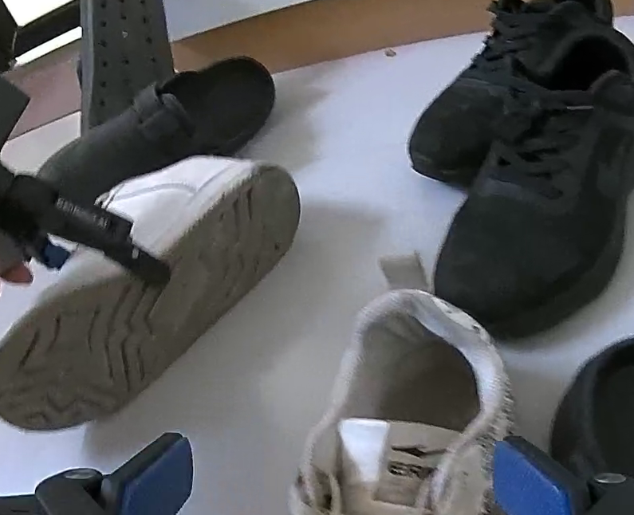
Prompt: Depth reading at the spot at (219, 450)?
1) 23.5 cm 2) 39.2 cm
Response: 2

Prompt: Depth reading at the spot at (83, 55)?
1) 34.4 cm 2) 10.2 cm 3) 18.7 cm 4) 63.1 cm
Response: 4

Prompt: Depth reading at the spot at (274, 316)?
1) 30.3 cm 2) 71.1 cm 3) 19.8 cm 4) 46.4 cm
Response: 4

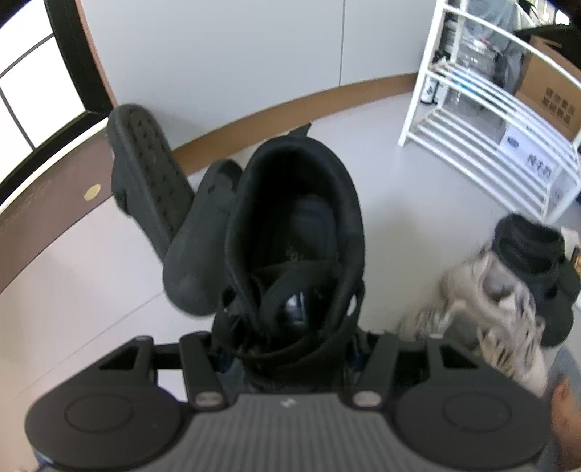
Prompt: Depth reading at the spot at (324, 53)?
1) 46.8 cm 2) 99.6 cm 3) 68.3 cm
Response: 1

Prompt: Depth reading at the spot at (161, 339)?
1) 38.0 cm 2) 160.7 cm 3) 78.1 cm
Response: 1

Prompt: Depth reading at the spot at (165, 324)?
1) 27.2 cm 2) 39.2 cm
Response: 2

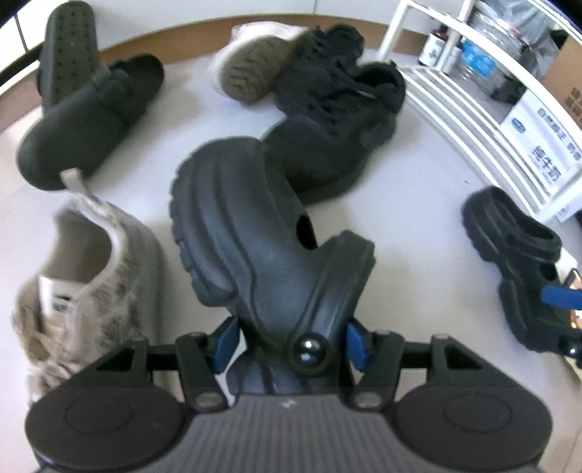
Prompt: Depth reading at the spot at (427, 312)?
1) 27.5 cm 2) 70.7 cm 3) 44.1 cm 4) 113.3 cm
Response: 1

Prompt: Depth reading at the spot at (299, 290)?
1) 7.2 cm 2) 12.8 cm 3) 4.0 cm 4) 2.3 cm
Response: 2

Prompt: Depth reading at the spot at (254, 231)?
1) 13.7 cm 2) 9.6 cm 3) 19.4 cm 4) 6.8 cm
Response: 1

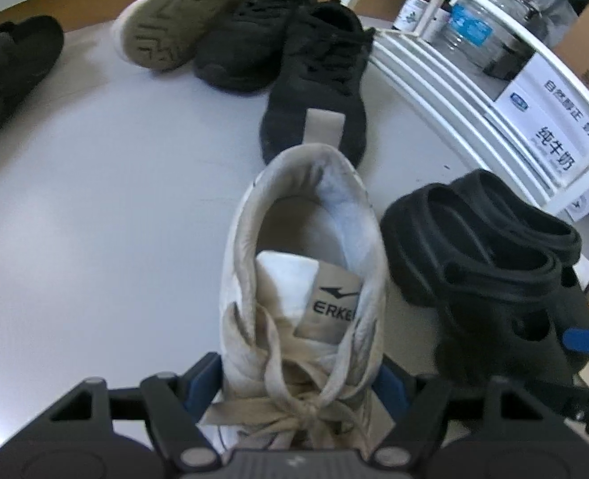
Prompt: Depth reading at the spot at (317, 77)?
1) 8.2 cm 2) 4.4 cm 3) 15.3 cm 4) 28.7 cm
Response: 4

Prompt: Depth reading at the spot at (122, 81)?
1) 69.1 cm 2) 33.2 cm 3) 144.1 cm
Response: 2

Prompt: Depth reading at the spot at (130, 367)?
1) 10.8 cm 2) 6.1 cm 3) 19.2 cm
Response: 3

